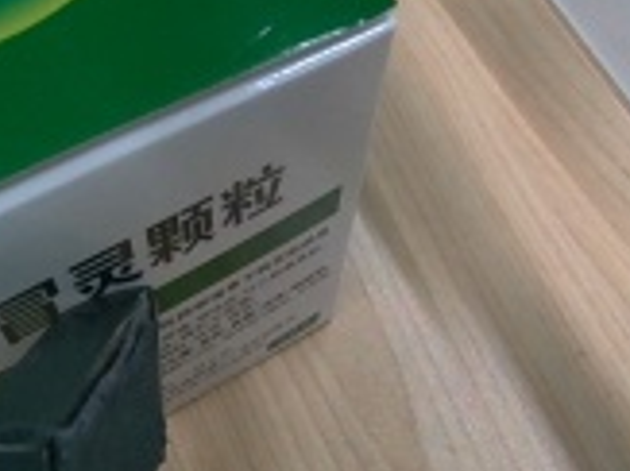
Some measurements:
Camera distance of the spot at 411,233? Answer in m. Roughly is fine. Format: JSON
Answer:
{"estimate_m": 0.17}
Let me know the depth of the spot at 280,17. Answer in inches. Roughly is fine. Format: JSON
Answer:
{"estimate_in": 3}
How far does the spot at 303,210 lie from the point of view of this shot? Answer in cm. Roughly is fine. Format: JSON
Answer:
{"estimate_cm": 9}
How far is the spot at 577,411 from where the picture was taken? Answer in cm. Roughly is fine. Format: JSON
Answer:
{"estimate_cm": 15}
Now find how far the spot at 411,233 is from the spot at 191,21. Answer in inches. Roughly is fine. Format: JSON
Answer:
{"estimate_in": 3}
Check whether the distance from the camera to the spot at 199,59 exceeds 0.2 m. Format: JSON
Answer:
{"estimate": false}
